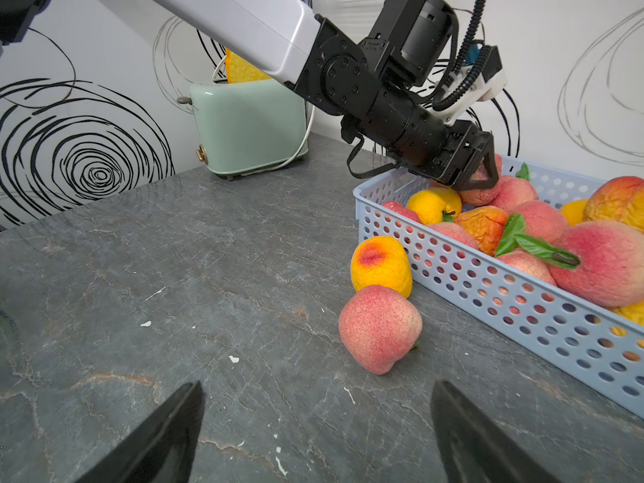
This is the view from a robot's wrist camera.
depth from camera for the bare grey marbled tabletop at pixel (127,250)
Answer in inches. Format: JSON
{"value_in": 15.8}
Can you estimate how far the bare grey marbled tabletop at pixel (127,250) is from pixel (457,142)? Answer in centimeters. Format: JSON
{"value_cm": 47.1}
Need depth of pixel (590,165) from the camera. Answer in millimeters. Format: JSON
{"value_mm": 445}
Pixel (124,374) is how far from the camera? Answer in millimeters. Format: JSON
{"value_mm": 259}
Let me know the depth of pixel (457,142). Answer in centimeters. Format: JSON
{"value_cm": 30.6}
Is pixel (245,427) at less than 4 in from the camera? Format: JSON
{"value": false}
